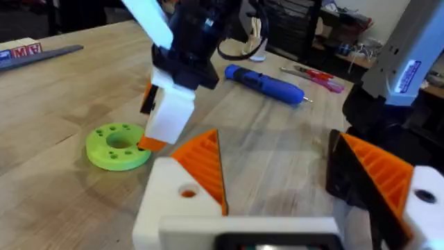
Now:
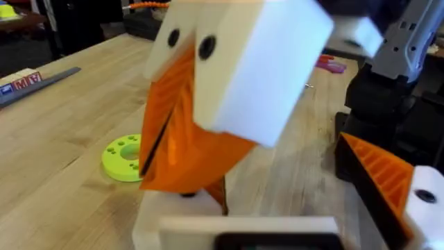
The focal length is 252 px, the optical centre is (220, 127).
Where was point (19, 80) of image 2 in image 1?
[19, 48]
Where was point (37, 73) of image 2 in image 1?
[38, 44]
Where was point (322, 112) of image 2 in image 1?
[317, 128]
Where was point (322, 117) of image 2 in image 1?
[318, 132]
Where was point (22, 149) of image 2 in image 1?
[14, 118]
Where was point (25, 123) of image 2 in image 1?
[19, 93]
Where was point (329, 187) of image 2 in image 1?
[318, 199]
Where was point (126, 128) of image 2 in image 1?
[124, 113]
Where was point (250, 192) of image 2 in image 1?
[241, 193]
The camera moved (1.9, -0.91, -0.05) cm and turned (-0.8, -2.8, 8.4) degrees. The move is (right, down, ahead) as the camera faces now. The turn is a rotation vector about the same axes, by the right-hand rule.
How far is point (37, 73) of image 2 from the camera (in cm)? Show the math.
Same point in image 1: (38, 44)
Lens distortion: small
Without the rotation = (38, 44) rotated by (0.8, 2.8, -8.4) degrees = (45, 69)
Disparity in x = 45 - 37 = 8 px, too small to triangulate
Depth ≈ 53.8 cm
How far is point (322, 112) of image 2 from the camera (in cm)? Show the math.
Same point in image 1: (317, 128)
Lens distortion: small
Without the rotation = (317, 128) rotated by (0.8, 2.8, -8.4) degrees = (330, 109)
Disparity in x = 330 - 322 = 8 px, too small to triangulate
Depth ≈ 55.4 cm
